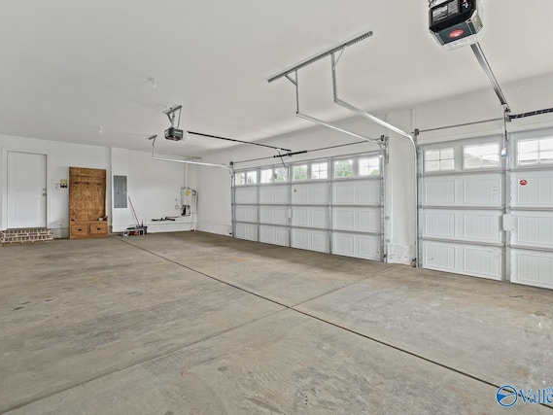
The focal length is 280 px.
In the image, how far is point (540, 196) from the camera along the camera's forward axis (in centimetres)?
432

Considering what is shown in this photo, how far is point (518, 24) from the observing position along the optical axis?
2920 mm

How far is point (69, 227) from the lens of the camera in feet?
28.3

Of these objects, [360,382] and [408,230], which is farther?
[408,230]

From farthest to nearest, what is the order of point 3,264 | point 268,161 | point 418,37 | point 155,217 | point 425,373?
point 155,217, point 268,161, point 3,264, point 418,37, point 425,373

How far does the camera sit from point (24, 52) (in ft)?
10.9

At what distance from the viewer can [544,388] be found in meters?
1.98

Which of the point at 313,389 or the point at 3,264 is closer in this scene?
the point at 313,389

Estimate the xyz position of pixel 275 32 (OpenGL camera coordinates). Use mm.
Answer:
(-14, 1886, -3005)

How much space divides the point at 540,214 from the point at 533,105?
1.65 m

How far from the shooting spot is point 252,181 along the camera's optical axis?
9.19 metres

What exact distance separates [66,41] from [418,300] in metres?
5.23

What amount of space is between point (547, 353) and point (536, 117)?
3.57 m

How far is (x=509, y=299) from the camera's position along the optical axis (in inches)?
147

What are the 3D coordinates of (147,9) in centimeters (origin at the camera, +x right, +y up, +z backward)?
(-122, 187, -259)

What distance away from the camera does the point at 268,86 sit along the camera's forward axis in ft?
14.7

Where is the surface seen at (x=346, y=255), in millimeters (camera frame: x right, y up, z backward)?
(1646, -1128, -6640)

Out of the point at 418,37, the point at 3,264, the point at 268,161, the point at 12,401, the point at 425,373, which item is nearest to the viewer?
the point at 12,401

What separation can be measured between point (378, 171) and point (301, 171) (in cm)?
218

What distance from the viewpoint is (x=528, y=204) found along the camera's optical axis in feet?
14.5

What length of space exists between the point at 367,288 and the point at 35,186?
391 inches

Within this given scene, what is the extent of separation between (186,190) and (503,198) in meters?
9.83

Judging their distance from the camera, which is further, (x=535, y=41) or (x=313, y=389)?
(x=535, y=41)
